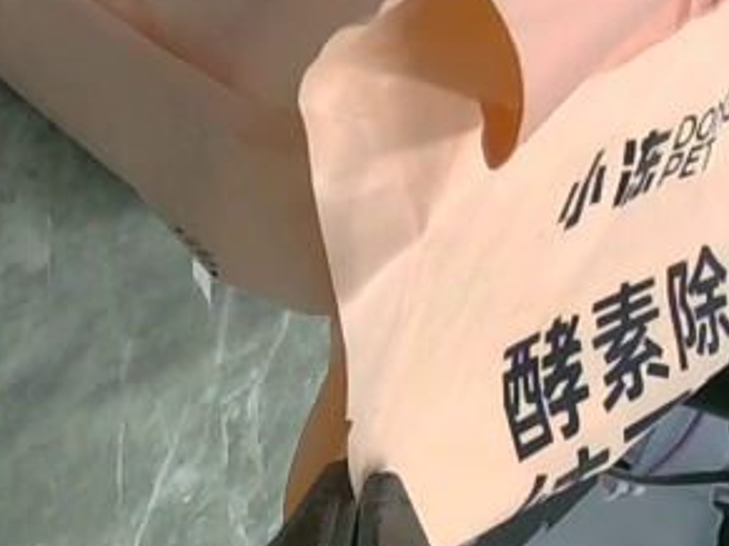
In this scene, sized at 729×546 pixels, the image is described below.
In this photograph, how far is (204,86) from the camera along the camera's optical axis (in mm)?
160

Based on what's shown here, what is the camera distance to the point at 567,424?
17.6cm

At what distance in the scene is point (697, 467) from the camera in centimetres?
79.9

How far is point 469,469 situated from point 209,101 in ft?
0.239

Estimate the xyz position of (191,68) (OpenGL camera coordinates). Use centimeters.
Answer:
(-2.7, 3.2, -16.0)

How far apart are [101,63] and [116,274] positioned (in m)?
0.097

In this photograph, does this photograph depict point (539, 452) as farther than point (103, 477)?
No

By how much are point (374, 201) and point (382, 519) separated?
4.2 cm

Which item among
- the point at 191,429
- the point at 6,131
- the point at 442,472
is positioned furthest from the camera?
the point at 191,429

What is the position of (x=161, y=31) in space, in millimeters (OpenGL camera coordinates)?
(-32, 38, -162)

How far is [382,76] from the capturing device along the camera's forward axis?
5.10 inches

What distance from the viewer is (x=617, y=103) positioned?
0.530 feet

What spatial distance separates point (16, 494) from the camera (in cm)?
25.2

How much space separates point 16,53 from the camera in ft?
0.632

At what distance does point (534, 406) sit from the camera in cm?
17.0

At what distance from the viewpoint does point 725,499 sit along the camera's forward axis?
0.890m

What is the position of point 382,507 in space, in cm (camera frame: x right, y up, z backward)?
(0.2, -2.9, -11.9)

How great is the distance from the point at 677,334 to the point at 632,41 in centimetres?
7.0

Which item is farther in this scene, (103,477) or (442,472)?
(103,477)

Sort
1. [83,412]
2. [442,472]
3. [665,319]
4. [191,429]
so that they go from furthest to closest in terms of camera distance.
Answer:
1. [191,429]
2. [83,412]
3. [665,319]
4. [442,472]

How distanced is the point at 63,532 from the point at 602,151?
0.186 metres

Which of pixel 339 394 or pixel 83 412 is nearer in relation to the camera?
pixel 339 394

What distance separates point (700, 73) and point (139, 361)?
0.169 m
